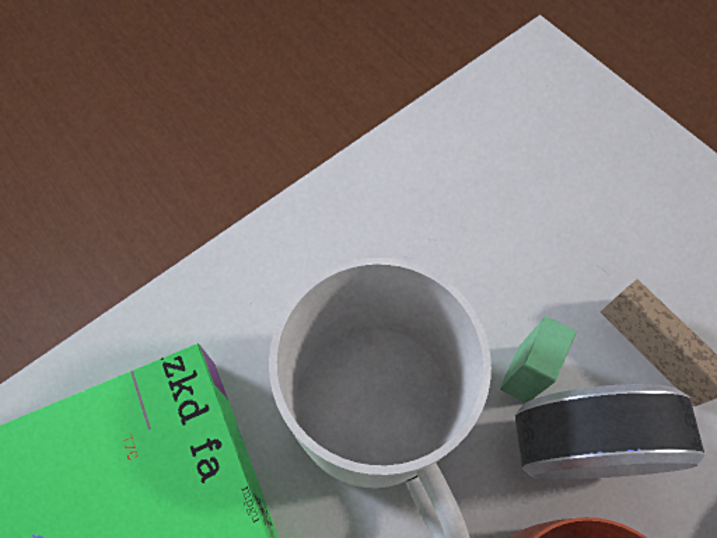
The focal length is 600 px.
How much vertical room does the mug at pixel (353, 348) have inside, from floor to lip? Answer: About 90 mm
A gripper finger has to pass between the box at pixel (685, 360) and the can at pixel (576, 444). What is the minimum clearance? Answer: About 30 mm
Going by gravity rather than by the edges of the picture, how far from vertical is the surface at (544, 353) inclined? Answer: About 90 degrees
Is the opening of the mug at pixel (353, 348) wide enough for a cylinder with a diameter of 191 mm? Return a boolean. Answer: False
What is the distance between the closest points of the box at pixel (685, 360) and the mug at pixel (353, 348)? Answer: About 106 mm
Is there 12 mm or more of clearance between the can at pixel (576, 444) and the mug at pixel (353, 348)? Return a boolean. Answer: True
